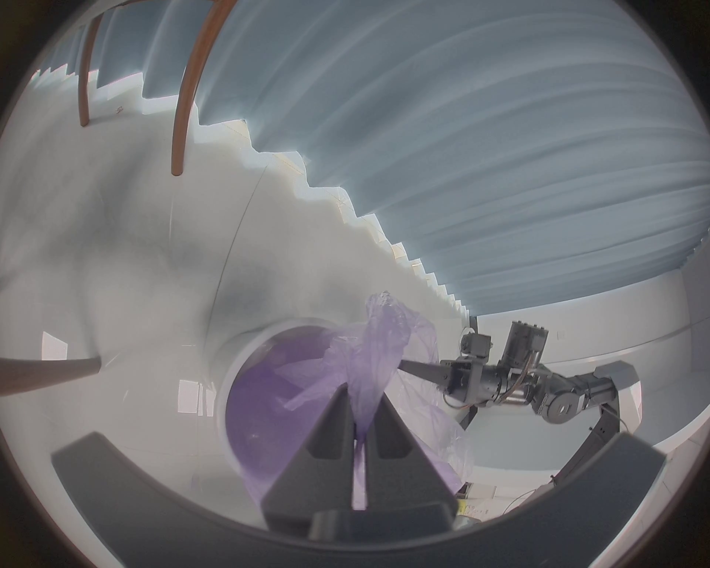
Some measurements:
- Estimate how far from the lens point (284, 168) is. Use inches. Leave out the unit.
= 21
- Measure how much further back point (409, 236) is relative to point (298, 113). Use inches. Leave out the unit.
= 17
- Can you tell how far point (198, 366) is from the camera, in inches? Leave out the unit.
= 12
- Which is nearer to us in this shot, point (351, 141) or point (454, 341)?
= point (351, 141)
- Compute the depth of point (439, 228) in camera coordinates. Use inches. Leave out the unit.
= 28
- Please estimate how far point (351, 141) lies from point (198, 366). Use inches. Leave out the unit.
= 24
